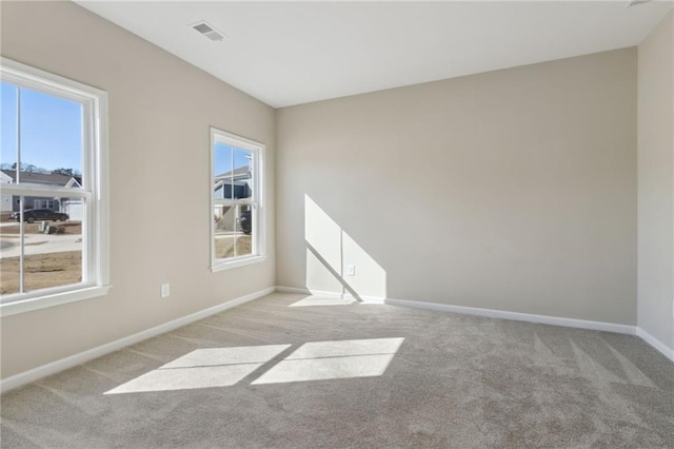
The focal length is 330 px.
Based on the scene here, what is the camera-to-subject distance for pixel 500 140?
3.58m

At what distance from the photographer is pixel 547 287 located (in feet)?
11.2

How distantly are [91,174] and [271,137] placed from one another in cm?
253

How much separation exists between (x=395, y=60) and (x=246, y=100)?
1.99 meters

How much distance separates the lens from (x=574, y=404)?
1979mm

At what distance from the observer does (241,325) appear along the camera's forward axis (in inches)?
134

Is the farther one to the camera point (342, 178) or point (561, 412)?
point (342, 178)

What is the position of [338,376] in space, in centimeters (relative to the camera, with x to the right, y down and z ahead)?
(1, 108, 233)

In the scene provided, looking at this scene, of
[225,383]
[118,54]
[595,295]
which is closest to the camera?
[225,383]

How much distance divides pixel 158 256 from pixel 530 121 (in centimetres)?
398

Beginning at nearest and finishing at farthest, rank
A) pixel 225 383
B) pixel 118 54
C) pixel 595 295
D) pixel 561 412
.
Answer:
pixel 561 412
pixel 225 383
pixel 118 54
pixel 595 295

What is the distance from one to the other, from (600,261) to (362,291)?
2.56 metres

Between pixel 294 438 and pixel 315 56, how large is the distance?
3.19m

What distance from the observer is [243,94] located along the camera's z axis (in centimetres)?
421

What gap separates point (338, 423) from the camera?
1.81 m

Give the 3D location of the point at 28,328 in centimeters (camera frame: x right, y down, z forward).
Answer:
(-208, 70, 221)

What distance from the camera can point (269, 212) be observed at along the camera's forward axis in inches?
187

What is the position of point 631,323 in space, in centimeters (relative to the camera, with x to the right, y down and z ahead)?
(279, 93, 311)

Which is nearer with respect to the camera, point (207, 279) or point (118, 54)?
point (118, 54)

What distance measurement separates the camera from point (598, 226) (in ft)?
10.5

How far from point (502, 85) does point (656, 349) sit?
9.20 ft

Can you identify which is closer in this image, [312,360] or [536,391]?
[536,391]

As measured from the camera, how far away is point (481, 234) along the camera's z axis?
3.69m
